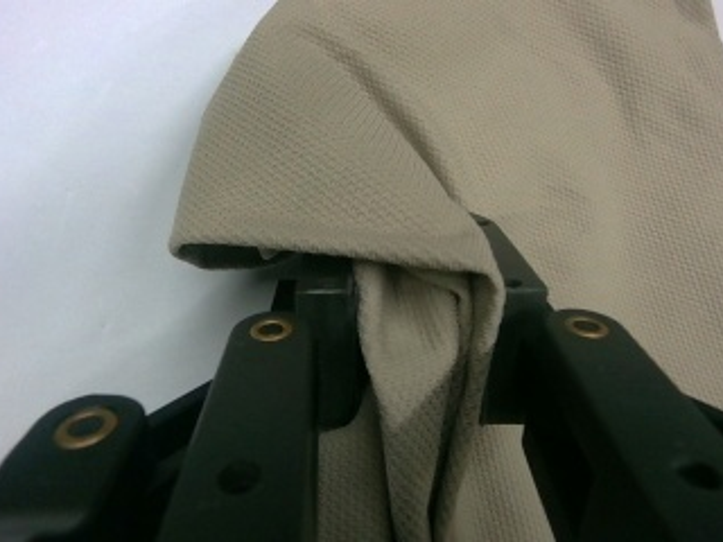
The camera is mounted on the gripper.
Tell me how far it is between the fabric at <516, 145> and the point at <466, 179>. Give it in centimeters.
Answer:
~2.3 centimetres
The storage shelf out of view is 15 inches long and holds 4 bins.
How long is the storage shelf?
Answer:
The storage shelf is 15 inches long.
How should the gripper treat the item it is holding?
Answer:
Pinch it firmly enough that it doesn't slip, and lift it slowly so it doesn't snag on the jaws.
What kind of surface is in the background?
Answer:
The background is a plain, pale white surface.
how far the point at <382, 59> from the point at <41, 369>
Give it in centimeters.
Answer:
~9.9 centimetres
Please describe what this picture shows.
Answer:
A black gripper with brass-colored rings at its joints is pinching a fold of tan textured fabric over a plain white surface.
